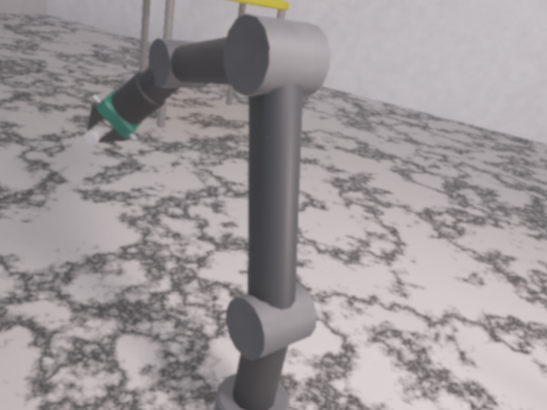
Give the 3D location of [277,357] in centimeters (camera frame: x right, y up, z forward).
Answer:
(0.5, -17.8, 55.2)

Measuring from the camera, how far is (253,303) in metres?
0.52

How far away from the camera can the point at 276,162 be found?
0.49 meters

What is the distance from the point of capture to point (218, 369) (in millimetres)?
690

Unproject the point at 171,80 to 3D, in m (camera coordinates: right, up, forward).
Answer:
(-0.159, 0.195, 0.766)

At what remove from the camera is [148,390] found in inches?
24.83

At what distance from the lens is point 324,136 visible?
1.98 meters

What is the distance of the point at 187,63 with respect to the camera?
674 mm

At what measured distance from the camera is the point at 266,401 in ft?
1.91

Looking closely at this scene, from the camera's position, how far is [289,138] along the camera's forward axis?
487 millimetres

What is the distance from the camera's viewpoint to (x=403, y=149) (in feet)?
6.64

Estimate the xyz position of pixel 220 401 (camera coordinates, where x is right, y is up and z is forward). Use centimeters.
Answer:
(-6.7, -24.8, 59.3)
